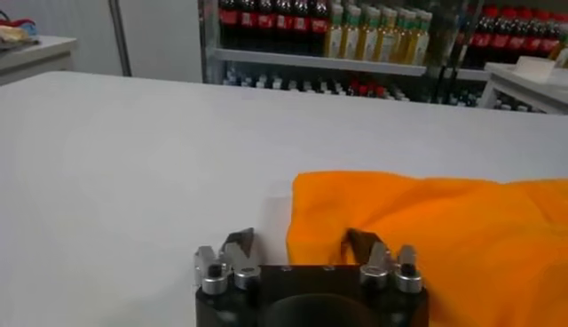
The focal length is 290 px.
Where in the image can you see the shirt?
(444, 231)

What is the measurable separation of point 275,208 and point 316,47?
1.079 meters

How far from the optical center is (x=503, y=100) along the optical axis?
1.317 m

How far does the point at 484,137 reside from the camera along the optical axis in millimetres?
455

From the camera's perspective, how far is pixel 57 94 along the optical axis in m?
0.459

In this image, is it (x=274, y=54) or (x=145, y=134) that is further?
(x=274, y=54)

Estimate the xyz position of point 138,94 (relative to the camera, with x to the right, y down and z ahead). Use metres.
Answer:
(-0.245, -0.123, 0.488)

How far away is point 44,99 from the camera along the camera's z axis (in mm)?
443

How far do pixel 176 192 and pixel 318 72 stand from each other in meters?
1.277

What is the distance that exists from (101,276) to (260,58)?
1.106 m

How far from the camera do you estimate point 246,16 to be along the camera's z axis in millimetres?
1121

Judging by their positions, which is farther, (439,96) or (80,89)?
(439,96)

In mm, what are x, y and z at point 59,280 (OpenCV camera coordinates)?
(-152, 76, 196)

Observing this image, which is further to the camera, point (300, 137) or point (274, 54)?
point (274, 54)

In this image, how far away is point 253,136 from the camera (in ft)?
1.291

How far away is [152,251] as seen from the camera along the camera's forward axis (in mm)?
222

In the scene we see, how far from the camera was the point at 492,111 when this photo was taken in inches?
22.14

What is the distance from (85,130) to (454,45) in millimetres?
1223
